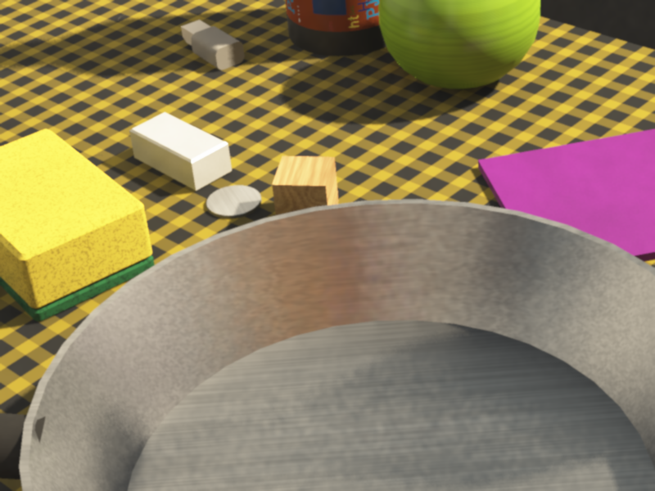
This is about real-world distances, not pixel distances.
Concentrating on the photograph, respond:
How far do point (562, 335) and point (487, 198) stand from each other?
0.389ft

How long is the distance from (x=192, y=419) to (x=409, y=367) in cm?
8.6

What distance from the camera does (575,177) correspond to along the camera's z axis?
0.627 metres

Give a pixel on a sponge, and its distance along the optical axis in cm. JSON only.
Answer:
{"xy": [65, 227], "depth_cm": 57.1}

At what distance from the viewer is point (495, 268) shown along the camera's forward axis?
538 mm

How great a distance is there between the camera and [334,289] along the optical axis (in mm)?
550

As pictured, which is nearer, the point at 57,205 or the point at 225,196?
the point at 57,205

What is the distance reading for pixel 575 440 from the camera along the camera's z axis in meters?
0.487

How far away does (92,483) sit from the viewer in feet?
1.534

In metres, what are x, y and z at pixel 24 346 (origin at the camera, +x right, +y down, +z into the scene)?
(-0.126, 0.042, 0.563)

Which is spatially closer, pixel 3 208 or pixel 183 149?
pixel 3 208

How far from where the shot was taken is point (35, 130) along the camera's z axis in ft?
2.338

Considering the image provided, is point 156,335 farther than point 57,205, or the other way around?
point 57,205

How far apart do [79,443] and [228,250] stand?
10.5 centimetres

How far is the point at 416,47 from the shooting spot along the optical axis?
677 millimetres

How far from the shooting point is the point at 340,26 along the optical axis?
0.743m

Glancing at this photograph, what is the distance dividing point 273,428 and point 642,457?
13.3 cm

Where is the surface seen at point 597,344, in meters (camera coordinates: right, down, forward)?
(0.102, 0.037, 0.512)
